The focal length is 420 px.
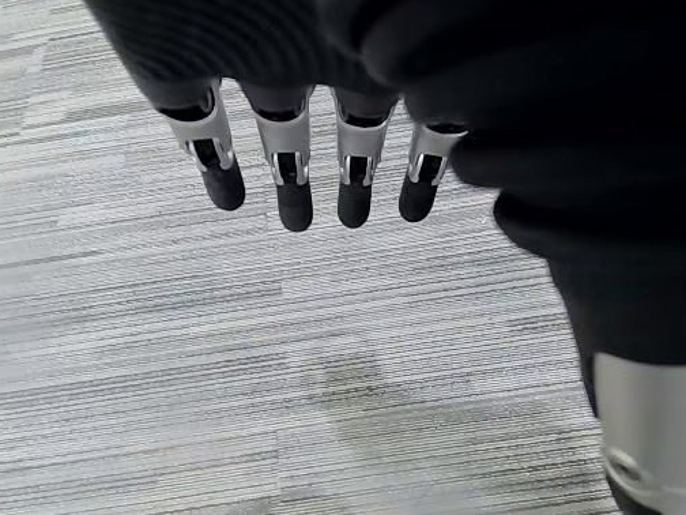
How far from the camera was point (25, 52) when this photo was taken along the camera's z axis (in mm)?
856

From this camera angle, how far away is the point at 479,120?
0.215ft

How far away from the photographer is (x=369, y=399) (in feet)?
1.612

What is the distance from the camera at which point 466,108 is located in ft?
0.212

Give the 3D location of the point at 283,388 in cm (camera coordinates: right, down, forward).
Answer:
(-7.2, 16.0, 50.7)

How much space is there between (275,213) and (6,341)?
0.390 meters

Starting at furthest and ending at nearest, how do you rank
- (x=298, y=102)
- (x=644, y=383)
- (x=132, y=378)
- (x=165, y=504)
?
(x=132, y=378)
(x=165, y=504)
(x=298, y=102)
(x=644, y=383)

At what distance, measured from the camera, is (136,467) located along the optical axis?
47.3 cm

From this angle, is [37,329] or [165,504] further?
[37,329]

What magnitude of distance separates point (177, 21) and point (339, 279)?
0.503m

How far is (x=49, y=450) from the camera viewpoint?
0.489 metres

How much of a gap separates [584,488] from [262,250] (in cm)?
48.4

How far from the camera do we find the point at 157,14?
75mm

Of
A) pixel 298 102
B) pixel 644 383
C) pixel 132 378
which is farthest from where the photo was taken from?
pixel 132 378

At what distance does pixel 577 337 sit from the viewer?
0.077 metres

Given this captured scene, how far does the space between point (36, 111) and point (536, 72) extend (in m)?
0.932

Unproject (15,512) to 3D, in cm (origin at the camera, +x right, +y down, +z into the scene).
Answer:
(-36.3, 28.3, 45.8)

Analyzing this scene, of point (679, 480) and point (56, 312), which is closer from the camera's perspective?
point (679, 480)

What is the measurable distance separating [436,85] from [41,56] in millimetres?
1030

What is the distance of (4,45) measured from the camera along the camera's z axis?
0.873m

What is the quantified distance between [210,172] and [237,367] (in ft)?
1.377

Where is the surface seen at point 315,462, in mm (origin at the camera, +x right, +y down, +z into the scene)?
(-31, 230, 462)

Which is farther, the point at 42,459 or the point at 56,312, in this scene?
the point at 56,312
